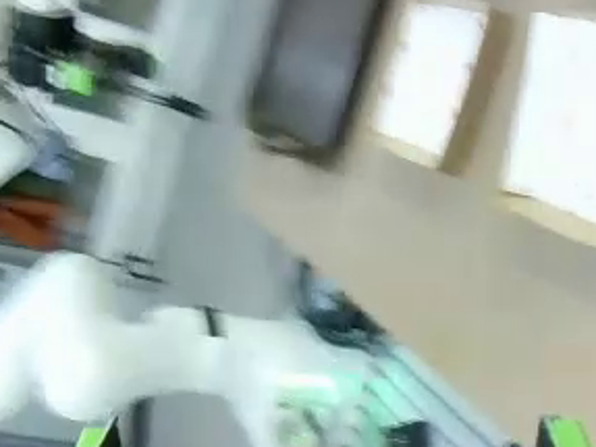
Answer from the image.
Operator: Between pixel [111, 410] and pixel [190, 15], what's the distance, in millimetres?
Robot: 3474 mm
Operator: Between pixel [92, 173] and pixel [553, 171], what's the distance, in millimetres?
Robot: 3830 mm
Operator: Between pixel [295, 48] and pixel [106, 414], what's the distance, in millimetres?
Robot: 509 mm
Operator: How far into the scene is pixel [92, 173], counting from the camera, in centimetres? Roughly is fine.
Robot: 409 cm
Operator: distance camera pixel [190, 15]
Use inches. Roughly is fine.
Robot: 159 in
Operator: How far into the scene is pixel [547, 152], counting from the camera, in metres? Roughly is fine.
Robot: 0.51 m
